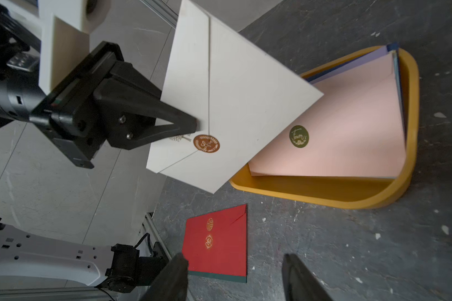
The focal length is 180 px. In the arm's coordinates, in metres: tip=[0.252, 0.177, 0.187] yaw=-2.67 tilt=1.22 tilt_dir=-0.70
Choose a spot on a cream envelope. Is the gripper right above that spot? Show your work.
Cream envelope: pixel (240, 90)
Going straight down, the gripper lands at: (358, 275)
Error right in the image ≈ 0.009 m (measured parallel to the ground, though from here the point appears left of the landing spot)
Error up in the image ≈ 0.112 m
Image right, in the arm's axes = (cos(yaw), sin(yaw)) = (cos(-2.67), sin(-2.67)) = (-0.891, -0.454)
Image up, in the arm's axes = (-sin(yaw), cos(yaw)) = (0.454, -0.891)
Move = error right * image right + error up * image up = 0.009 * (-0.891, -0.454) + 0.112 * (0.454, -0.891) = (0.043, -0.104) m
Target = tip + move = (0.252, 0.177) + (0.043, -0.104) = (0.295, 0.073) m
Distance to move = sqrt(0.043^2 + (-0.104)^2) = 0.113 m
Lined up (within 0.02 m)? 0.113 >= 0.02, so no
